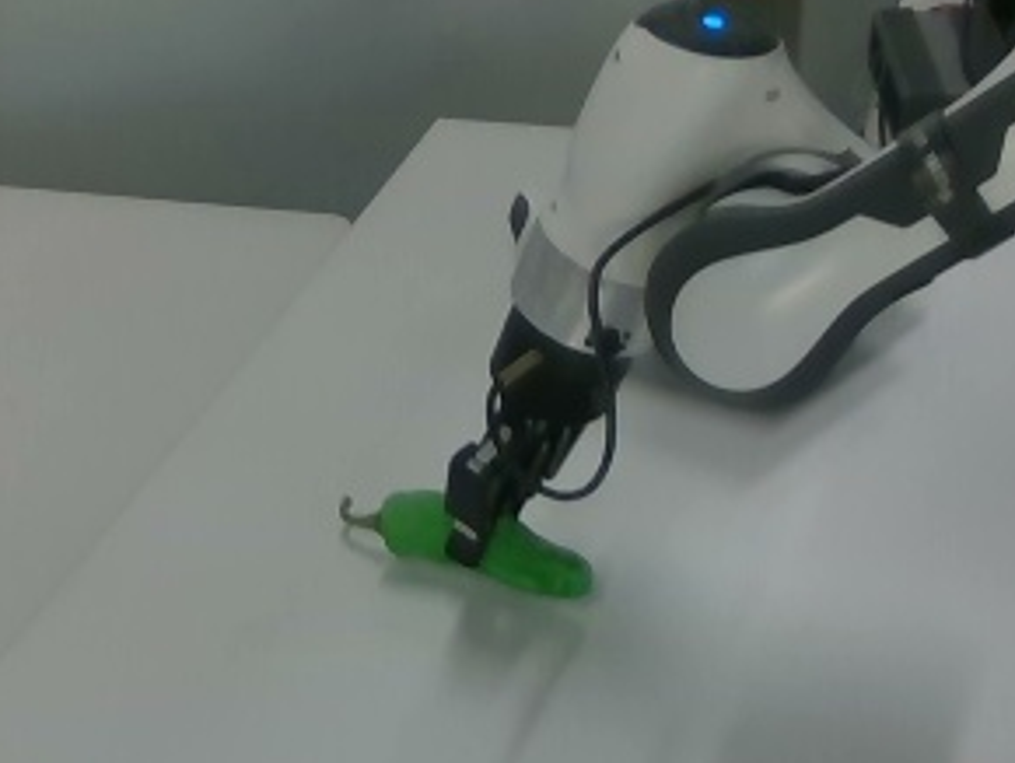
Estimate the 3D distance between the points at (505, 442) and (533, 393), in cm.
3.5
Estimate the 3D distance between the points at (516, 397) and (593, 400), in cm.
4.3
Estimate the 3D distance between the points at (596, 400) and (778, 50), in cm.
21.7
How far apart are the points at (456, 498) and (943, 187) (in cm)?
36.8
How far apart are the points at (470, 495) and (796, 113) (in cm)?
28.0
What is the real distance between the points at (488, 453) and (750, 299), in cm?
23.5
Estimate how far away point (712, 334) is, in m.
1.022
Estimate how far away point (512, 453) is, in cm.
122.0
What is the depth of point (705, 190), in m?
1.095
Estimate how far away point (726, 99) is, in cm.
105.8
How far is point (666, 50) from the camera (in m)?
1.054
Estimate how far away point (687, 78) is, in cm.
105.3
